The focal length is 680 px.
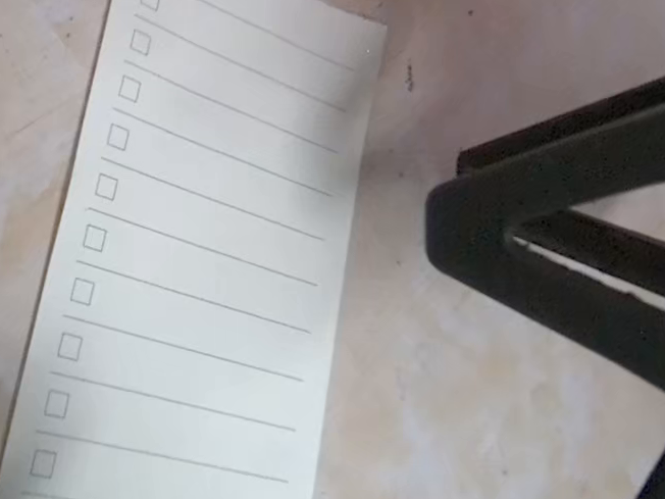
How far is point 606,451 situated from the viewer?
0.757 ft

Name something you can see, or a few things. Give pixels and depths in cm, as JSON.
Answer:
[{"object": "lined white paper receipt", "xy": [198, 281], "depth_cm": 14.2}]

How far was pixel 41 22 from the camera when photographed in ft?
0.40

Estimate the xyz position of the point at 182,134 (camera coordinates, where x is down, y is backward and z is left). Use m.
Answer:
(-0.023, -0.142, 0.032)

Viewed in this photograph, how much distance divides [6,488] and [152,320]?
40 millimetres

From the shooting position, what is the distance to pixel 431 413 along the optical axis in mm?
186

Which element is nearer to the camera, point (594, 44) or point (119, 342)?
point (119, 342)

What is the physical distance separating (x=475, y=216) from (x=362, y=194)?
0.132 feet

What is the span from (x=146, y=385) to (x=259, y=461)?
0.102ft

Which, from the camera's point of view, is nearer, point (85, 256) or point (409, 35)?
point (85, 256)

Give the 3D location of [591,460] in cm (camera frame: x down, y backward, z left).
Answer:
(5.3, -22.5, -6.6)

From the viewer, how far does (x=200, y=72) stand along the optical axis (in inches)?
5.72

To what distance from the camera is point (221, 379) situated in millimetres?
145

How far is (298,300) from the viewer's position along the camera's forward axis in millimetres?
160

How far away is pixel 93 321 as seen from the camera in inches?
4.97

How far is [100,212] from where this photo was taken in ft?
0.42

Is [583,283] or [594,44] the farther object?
[594,44]

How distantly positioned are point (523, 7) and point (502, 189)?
105 millimetres
